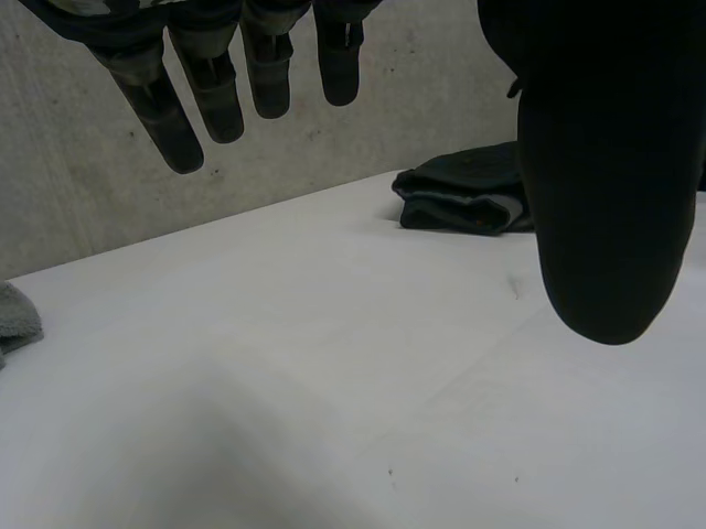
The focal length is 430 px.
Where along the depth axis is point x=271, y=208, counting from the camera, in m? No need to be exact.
0.75

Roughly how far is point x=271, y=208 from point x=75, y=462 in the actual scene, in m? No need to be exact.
0.56

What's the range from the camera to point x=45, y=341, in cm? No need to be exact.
38

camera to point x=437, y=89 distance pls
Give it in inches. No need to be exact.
40

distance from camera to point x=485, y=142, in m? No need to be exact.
1.21

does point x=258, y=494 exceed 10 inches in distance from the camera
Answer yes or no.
No.

